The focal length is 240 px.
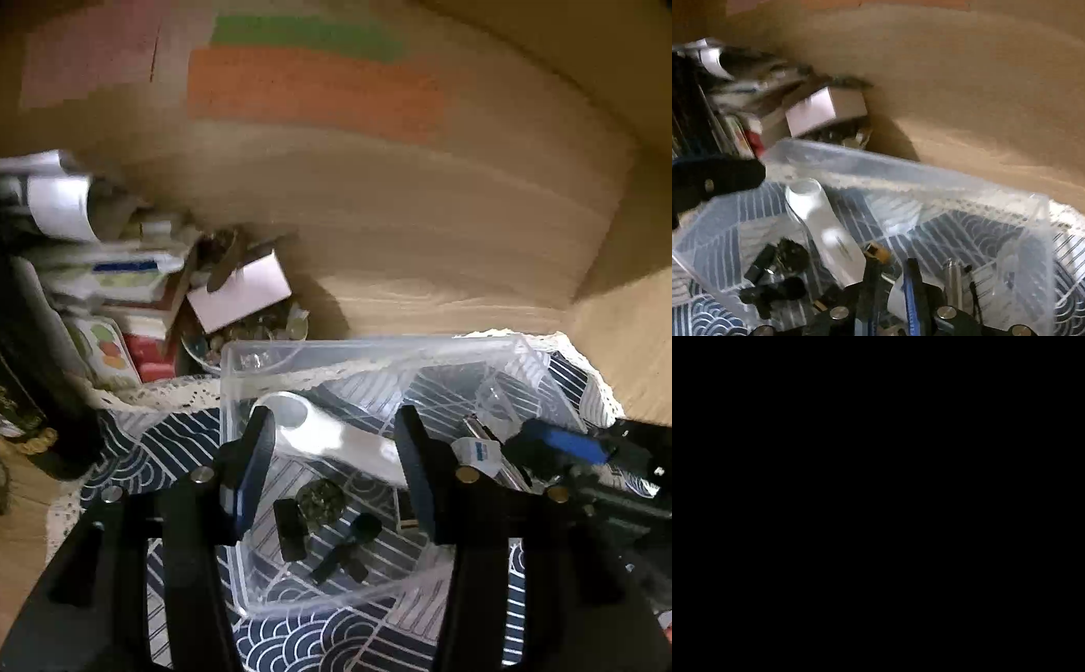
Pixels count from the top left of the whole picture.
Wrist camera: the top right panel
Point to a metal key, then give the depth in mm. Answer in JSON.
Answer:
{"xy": [952, 281], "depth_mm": 163}

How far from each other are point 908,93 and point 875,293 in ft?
0.774

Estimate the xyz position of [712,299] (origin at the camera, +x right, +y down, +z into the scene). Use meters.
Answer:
(-0.161, 0.115, 0.164)

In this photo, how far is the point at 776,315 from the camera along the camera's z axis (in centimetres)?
15.8

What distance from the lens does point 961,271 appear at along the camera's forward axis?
0.173m

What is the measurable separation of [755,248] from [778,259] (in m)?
0.041

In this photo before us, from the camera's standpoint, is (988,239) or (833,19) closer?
(988,239)

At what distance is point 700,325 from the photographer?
0.141 m

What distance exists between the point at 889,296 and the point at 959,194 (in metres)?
0.128

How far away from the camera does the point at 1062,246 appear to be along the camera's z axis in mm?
186

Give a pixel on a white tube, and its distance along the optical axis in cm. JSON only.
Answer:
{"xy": [825, 222], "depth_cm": 19.6}

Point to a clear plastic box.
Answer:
[1044,230]

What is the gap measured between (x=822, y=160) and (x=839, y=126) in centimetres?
5.7

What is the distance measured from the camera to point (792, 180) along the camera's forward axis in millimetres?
266

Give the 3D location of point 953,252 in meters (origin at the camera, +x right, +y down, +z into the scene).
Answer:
(0.068, 0.075, 0.202)

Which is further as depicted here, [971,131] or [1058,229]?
[971,131]

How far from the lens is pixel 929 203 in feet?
0.797

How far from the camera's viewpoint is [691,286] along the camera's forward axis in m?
0.172

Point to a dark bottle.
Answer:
[672, 84]

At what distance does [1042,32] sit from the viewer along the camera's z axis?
16.5 cm

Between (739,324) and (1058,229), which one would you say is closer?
(739,324)
